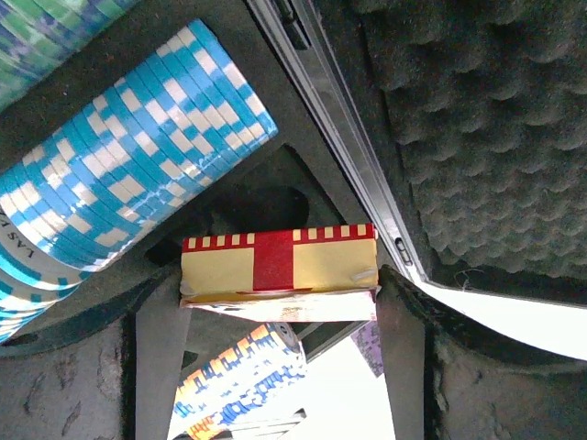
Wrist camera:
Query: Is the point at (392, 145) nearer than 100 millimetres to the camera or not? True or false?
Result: false
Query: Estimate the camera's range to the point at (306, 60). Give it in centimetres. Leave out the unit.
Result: 11.5
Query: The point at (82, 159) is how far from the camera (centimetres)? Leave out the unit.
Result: 9.6
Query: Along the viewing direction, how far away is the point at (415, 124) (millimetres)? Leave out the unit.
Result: 156
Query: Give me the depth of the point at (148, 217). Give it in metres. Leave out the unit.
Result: 0.110
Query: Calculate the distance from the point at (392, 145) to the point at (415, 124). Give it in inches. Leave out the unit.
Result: 0.6
